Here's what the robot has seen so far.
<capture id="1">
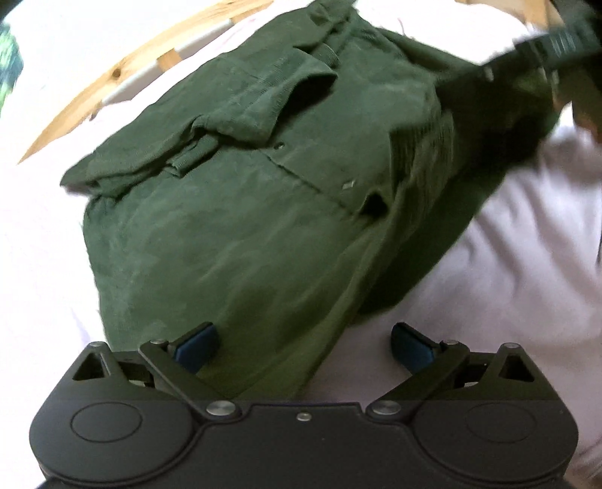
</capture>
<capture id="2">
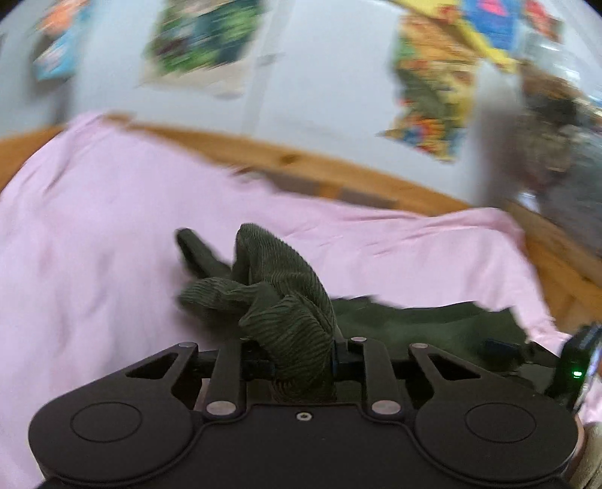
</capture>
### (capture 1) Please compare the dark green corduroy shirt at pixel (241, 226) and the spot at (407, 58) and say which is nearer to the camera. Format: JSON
{"answer": "dark green corduroy shirt at pixel (241, 226)"}

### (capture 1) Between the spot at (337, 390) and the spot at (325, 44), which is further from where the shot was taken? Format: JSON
{"answer": "spot at (325, 44)"}

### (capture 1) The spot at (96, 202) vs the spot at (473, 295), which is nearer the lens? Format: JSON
{"answer": "spot at (473, 295)"}

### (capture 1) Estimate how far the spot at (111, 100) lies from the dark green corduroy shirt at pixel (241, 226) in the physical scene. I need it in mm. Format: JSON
{"answer_mm": 482}

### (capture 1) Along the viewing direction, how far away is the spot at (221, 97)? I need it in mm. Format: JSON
{"answer_mm": 288}

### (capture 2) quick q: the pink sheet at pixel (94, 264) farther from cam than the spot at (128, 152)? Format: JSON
{"answer": false}

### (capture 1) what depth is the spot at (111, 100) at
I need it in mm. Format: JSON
{"answer_mm": 399}

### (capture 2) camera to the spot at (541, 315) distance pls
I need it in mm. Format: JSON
{"answer_mm": 445}

